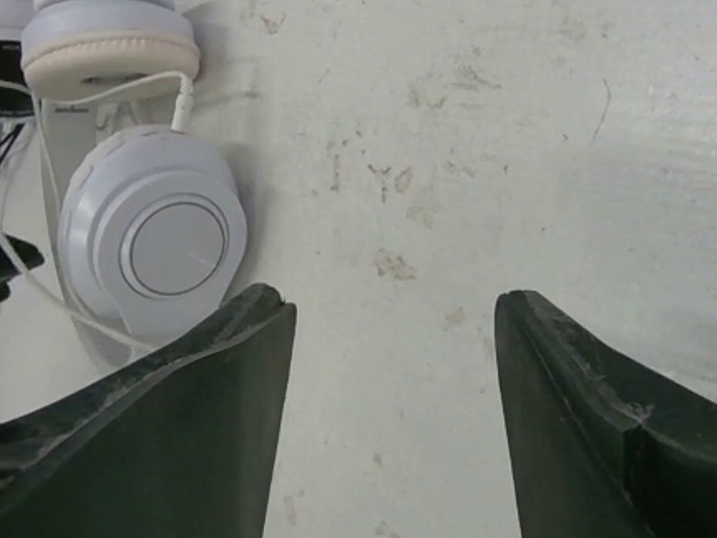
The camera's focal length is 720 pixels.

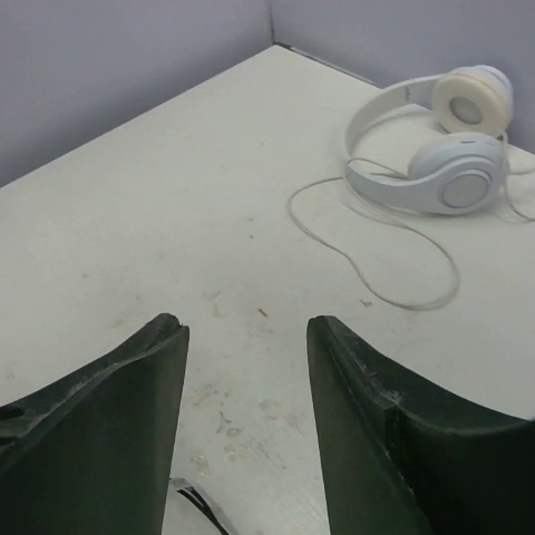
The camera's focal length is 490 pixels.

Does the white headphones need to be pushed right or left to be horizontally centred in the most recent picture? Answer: Left.
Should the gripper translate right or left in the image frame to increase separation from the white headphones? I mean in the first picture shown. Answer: Right.
